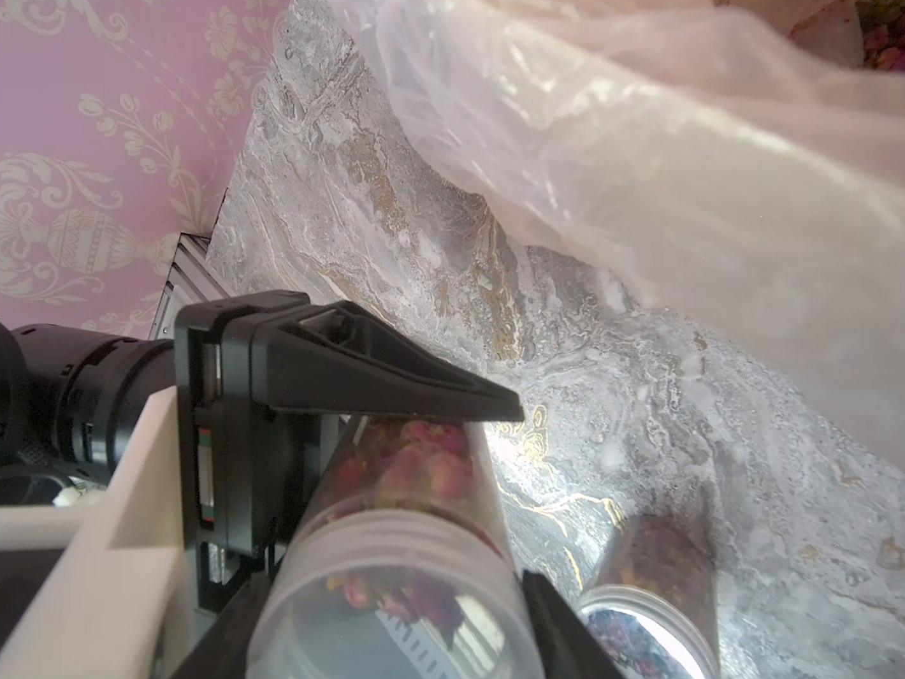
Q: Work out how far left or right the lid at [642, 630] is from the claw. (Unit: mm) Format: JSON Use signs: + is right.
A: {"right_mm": 114}
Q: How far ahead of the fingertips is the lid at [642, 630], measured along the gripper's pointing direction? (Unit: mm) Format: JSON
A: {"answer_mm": 61}
